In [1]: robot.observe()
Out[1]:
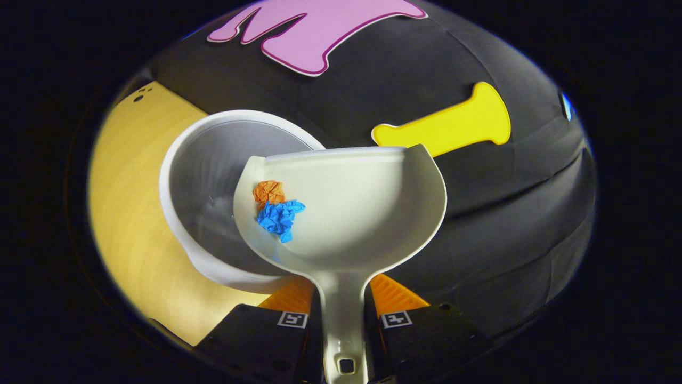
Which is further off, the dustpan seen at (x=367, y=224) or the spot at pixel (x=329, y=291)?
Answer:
dustpan seen at (x=367, y=224)
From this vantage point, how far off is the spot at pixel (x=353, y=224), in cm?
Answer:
15.6
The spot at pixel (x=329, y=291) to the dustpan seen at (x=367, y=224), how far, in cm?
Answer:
8.0
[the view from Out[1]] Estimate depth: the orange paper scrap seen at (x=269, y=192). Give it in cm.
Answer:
16.2
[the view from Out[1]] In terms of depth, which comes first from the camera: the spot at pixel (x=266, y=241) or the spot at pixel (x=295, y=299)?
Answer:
spot at pixel (x=295, y=299)
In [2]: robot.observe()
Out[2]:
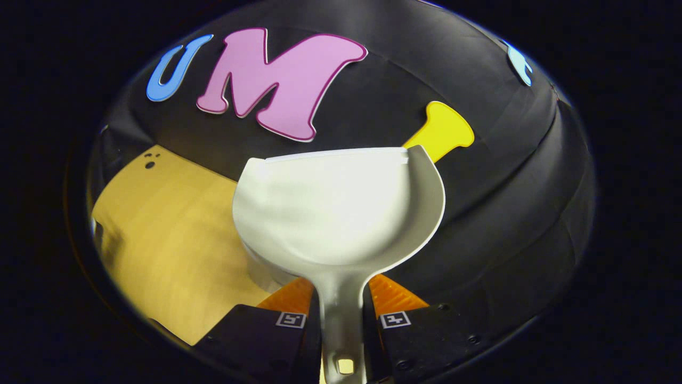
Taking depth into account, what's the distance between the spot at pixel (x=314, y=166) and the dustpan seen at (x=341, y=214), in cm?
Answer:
6.2
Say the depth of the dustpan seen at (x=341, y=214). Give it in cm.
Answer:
15.2
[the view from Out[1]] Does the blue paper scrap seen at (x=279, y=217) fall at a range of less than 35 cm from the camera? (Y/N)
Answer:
Y
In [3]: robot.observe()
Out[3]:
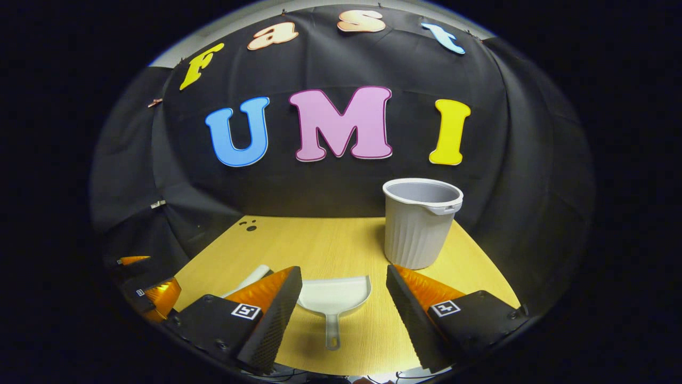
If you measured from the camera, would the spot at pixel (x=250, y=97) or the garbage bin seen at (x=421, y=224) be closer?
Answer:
garbage bin seen at (x=421, y=224)
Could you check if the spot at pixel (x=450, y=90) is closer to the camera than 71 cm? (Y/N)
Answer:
Y
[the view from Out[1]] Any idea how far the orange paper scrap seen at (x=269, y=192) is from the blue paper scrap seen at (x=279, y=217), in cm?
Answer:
3.3
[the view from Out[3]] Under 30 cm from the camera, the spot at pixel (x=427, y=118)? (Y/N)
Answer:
N
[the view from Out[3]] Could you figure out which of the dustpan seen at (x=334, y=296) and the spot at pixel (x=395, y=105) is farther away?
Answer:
spot at pixel (x=395, y=105)
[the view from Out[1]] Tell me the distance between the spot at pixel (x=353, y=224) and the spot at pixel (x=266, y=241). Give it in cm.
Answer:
8.1
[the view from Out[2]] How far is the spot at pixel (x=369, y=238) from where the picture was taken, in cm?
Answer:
14.2
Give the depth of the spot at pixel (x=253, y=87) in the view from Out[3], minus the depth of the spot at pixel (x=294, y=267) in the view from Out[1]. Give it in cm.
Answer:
31.5
